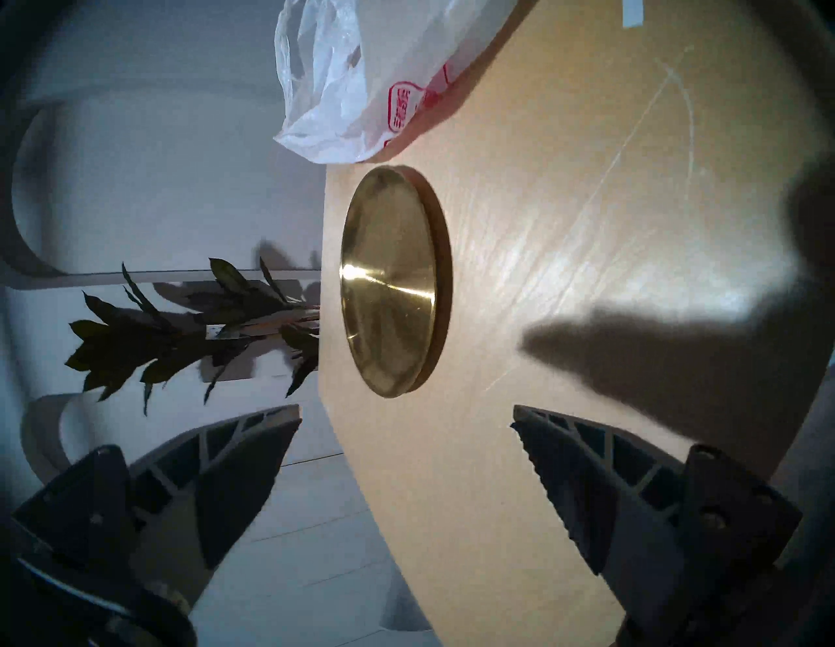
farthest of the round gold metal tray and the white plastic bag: the round gold metal tray
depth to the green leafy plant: 0.902 m
